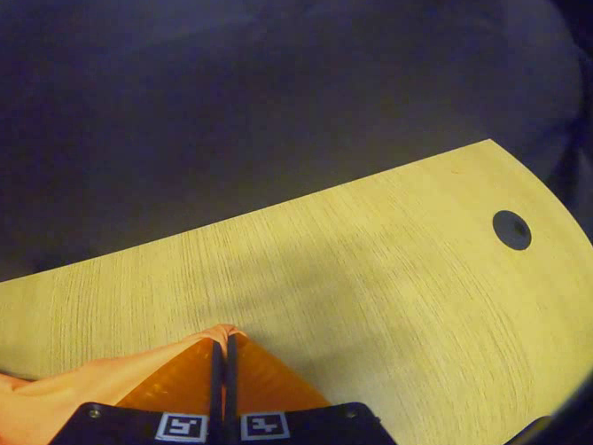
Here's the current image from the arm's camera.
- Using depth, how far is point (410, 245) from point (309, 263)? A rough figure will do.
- 10 cm.
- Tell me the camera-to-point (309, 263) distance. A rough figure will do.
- 25 cm.
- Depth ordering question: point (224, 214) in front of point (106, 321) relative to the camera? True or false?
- False.
